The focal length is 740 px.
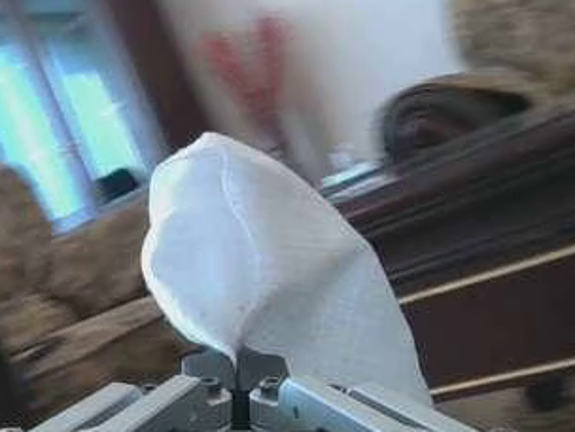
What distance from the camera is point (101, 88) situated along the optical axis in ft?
10.18

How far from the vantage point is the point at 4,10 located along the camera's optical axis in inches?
124.77

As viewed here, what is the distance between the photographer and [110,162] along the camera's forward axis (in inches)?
125.05

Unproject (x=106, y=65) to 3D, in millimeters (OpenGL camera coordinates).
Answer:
(-757, 631, -3026)

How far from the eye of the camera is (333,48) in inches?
116.98

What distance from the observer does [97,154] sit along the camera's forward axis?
10.459 feet

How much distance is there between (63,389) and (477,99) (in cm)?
125.8

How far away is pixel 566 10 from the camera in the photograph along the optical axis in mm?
2278

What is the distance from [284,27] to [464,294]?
2514 mm

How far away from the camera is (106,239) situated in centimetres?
177.1

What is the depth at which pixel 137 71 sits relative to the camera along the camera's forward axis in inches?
117.26

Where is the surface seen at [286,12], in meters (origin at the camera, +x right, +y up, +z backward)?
(-0.009, 0.832, -3.030)

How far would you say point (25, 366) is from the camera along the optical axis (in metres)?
1.07

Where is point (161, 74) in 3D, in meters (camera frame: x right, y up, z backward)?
(-0.538, 0.602, -3.111)

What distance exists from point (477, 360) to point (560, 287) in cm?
10.4

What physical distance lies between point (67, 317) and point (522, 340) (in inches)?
48.44
